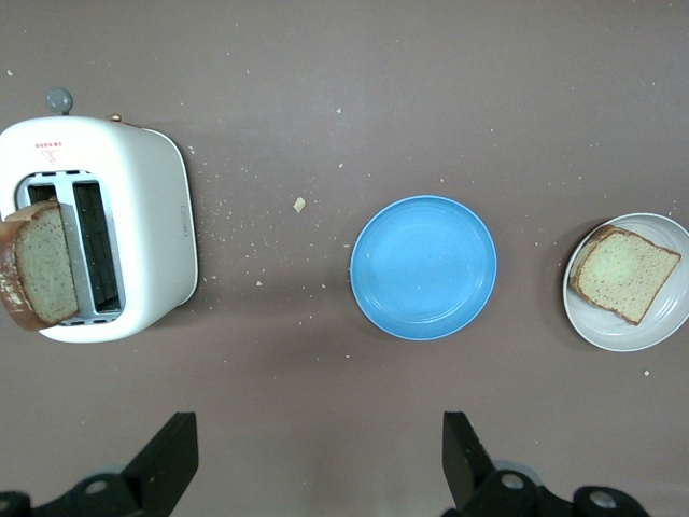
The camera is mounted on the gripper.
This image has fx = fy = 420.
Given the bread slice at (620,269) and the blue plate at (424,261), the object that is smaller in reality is the bread slice.
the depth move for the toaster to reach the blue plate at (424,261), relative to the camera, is farther
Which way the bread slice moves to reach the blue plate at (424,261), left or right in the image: left.
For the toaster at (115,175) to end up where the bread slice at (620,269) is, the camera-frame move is 592 millimeters right, 93 millimeters down and 172 millimeters forward.
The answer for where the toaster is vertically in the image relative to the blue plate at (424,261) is up.
